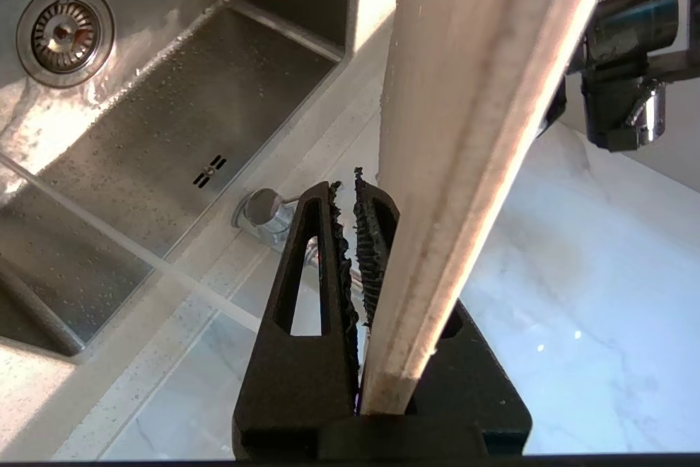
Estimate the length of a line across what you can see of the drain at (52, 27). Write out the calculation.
Real span ≈ 10.6 cm
Opposite edges: (24, 11), (105, 59)
Apparent span = √((105 − 24)² + (59 − 11)²) = 94 px
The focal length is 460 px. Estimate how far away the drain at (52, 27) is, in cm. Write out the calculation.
Distance = focal length × real span / apparent span = 460 × 10.6 / 94 = 51.9 cm
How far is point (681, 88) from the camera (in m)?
0.569
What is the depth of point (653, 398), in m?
0.531
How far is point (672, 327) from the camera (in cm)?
56.5
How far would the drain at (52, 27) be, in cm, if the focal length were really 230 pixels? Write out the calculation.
Distance = focal length × real span / apparent span = 230 × 10.6 / 94 = 25.9 cm
